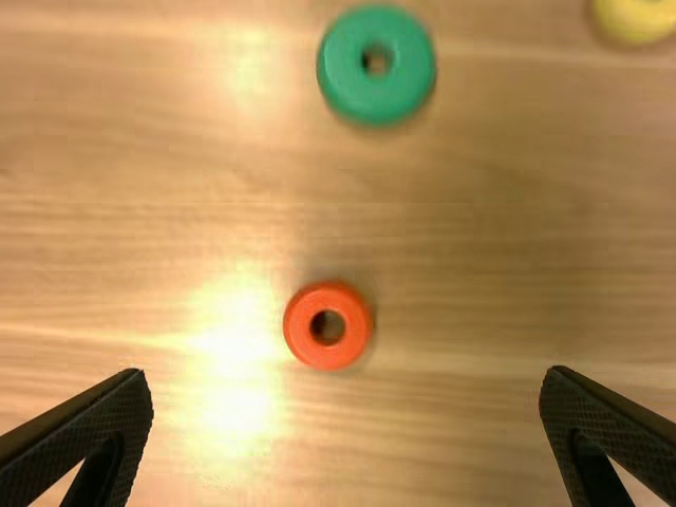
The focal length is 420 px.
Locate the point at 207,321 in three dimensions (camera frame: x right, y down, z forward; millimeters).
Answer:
(-69, 36, 214)

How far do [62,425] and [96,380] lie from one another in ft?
0.582

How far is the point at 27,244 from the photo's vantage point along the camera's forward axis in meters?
0.214

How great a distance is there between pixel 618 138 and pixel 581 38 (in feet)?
0.182

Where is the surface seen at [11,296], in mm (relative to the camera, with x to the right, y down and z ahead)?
(-173, 23, 214)

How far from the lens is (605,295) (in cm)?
21.3

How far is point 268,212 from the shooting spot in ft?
0.700

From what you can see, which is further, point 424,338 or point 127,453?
point 424,338

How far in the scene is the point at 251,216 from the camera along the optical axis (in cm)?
21.3

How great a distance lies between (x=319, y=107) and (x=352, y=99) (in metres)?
0.026

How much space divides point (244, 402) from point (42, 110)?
18.6 centimetres

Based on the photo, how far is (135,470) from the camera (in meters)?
0.075

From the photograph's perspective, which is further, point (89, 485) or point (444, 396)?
point (444, 396)

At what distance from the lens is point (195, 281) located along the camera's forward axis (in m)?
0.214

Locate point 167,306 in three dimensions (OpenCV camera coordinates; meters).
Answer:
(-0.090, 0.029, 0.214)

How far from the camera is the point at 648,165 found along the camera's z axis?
213 millimetres

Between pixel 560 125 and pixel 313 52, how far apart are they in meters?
0.134

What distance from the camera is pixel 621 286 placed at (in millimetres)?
213

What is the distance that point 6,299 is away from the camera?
0.214 m

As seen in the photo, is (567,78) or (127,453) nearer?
(127,453)

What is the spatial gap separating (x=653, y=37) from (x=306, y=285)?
0.212 metres
